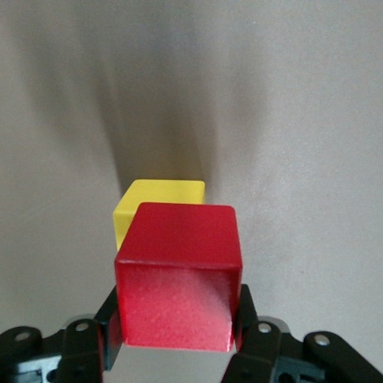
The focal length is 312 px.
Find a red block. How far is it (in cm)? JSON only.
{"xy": [179, 277], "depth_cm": 12.0}
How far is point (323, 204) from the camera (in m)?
0.215
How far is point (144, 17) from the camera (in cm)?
17.4
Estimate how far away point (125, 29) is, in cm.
17.7
